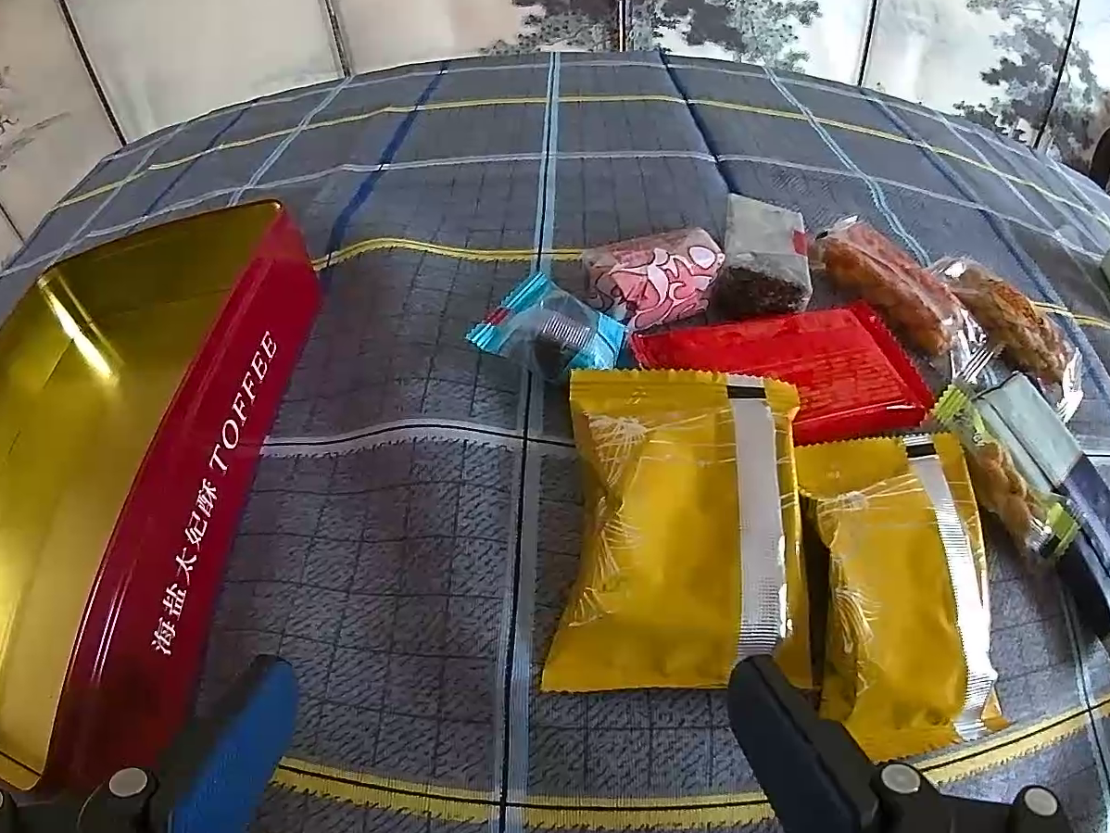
Would a left-to-right scan of this photo reach the blue candy at (x=549, y=333) before the red packet at (x=781, y=370)?
yes
If the camera were centred on the dark packet at (x=764, y=258) and should pan to centre the blue candy at (x=549, y=333), which pan direction would be an error, right or left?
right
